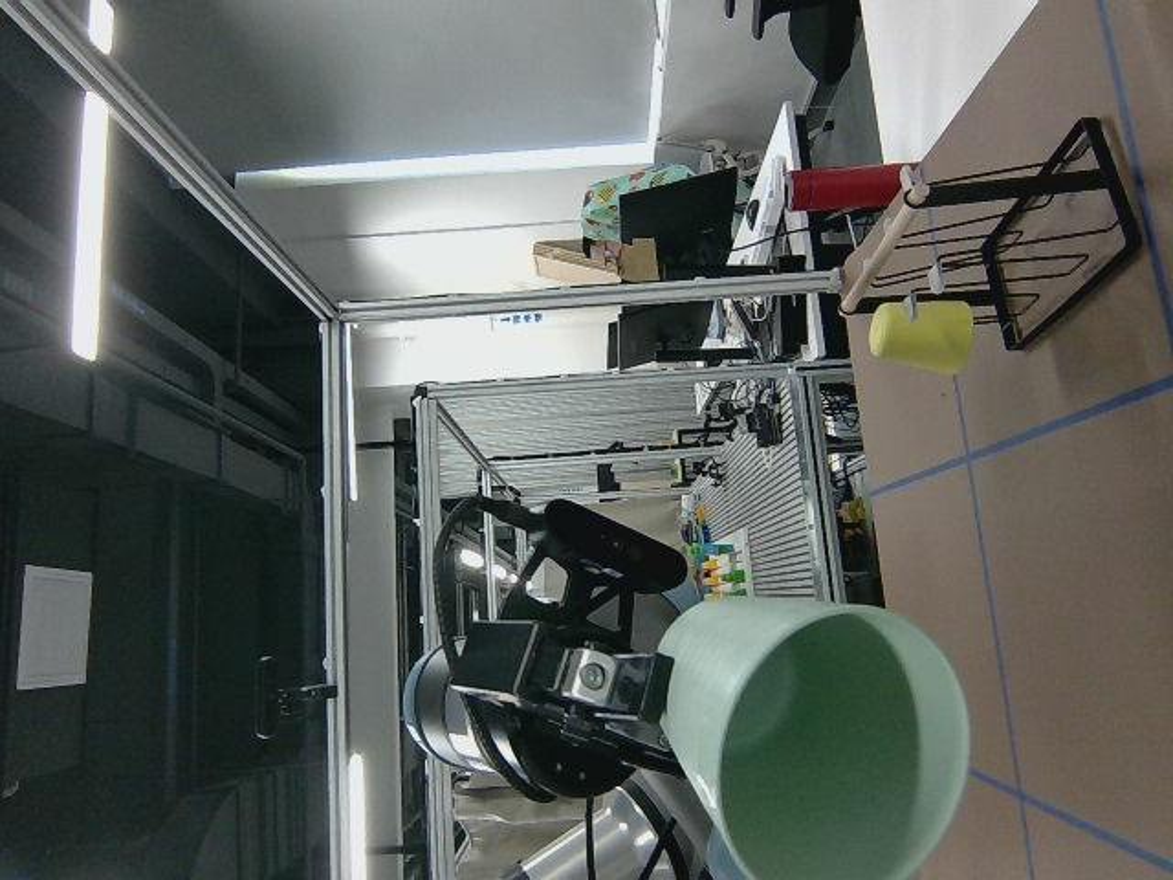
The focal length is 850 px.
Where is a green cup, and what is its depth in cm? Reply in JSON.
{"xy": [816, 723], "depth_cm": 29.4}
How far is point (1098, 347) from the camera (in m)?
0.768
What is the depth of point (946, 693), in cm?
24.7
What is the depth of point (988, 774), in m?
1.075
